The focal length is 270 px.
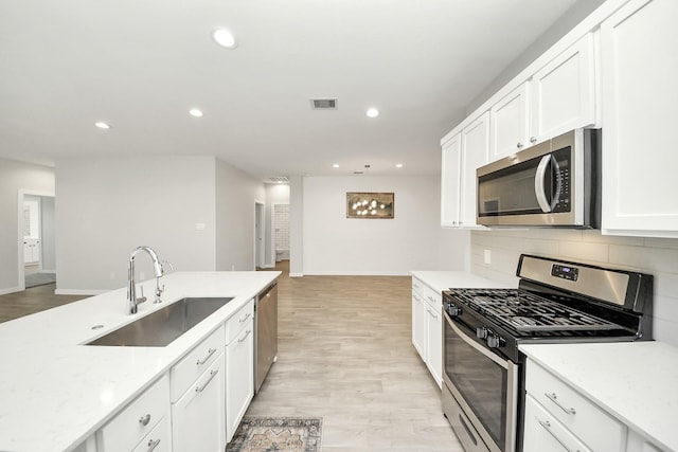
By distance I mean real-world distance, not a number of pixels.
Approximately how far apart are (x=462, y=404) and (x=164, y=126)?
4.27 meters

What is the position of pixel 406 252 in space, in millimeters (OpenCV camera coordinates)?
(1750, 689, 6906)

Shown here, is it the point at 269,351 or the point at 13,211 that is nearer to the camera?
the point at 269,351

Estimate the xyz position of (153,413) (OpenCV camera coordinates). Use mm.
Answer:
(-646, 652, 923)

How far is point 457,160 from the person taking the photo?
231 centimetres

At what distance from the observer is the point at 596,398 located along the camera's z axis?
0.79m

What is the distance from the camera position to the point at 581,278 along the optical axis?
1.42 metres

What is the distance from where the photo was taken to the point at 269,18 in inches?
63.2

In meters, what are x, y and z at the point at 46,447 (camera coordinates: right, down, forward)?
(-0.66, 0.50, 0.60)

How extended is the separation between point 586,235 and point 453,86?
165cm

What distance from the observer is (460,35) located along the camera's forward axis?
1.74 metres

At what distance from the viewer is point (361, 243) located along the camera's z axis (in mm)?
6934

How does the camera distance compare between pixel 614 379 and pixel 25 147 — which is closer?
pixel 614 379

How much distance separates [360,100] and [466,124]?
1.06m

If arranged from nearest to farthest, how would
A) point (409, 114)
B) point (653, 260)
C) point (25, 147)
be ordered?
point (653, 260) < point (409, 114) < point (25, 147)

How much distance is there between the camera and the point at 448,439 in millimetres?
1737

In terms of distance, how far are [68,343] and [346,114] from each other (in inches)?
113

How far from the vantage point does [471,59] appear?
6.58 feet

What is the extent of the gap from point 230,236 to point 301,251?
1853 millimetres

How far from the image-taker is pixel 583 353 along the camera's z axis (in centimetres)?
105

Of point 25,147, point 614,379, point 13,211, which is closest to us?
point 614,379

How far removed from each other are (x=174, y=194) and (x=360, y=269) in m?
4.49
